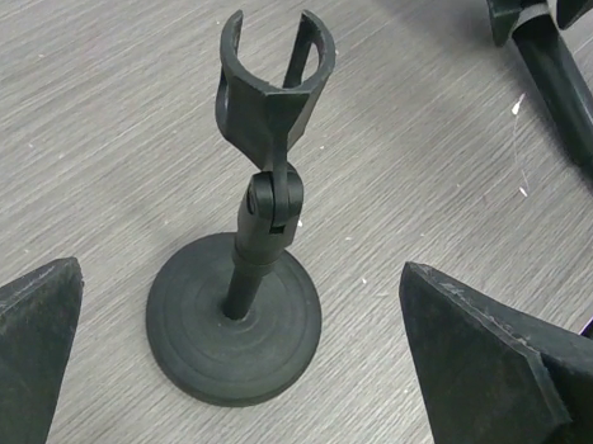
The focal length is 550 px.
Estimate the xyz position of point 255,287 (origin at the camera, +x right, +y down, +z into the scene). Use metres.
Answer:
(-0.023, 0.035, 0.296)

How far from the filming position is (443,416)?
122 millimetres

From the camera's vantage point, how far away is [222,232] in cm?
39.1

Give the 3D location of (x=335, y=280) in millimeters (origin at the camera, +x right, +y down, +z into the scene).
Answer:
(26, 41, 390)

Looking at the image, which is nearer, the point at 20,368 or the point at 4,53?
the point at 20,368

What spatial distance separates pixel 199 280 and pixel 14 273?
125mm

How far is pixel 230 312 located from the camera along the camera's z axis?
0.340 meters

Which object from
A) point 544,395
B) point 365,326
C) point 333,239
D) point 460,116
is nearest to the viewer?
point 544,395

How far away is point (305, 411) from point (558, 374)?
28.8 centimetres

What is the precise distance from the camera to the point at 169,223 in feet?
1.265

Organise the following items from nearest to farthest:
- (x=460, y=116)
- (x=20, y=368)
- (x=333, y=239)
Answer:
1. (x=20, y=368)
2. (x=333, y=239)
3. (x=460, y=116)

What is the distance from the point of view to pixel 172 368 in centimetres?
33.2

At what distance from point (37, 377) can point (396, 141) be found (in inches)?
14.84

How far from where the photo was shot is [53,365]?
0.125 meters

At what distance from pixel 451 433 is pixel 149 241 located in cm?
29.4

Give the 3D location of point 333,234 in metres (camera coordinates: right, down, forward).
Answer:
(0.026, 0.008, 0.405)

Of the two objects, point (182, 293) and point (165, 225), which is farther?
point (165, 225)

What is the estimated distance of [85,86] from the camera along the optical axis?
16.65 inches

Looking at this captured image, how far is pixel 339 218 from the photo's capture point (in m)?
0.412

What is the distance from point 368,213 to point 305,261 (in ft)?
0.212

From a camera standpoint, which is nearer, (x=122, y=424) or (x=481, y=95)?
(x=122, y=424)

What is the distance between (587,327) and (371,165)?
0.194m

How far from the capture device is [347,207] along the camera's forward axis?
0.417 meters
